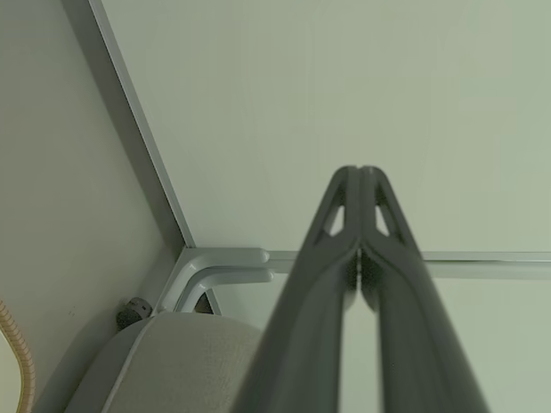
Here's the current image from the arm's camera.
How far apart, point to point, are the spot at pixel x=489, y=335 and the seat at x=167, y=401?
65.1 centimeters
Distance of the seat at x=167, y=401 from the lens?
65.4 centimeters
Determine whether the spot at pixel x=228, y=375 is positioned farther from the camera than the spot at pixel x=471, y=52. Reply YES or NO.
YES
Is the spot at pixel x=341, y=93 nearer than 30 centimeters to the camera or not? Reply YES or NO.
NO
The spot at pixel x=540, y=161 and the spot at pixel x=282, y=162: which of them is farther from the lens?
The spot at pixel x=282, y=162
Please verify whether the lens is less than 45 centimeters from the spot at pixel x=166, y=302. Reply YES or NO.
NO
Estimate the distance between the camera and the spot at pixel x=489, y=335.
90.6 centimeters
